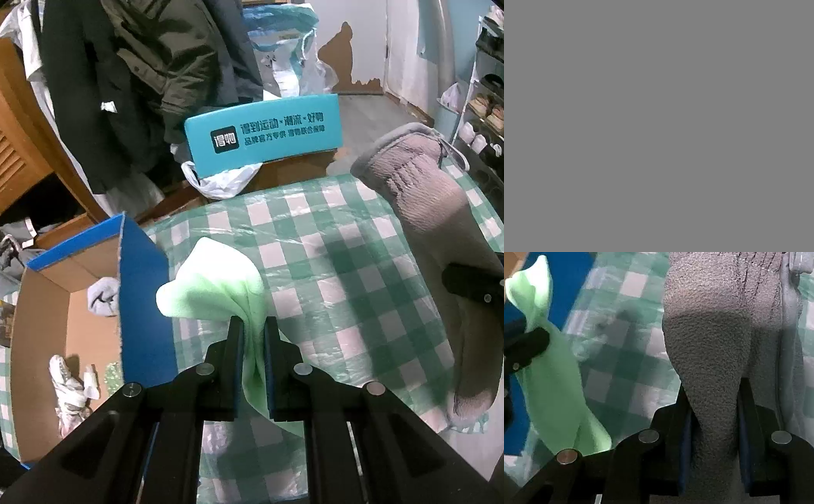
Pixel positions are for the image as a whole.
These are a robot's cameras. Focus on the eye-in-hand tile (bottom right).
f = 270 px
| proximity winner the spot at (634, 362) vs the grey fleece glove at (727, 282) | the grey fleece glove at (727, 282) |
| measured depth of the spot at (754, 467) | 3 inches |
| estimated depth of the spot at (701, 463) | 4 inches |
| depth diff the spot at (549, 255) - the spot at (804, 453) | 9 inches |
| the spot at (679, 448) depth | 3 inches |
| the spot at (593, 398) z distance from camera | 12 inches |
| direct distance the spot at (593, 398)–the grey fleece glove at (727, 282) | 10 inches |
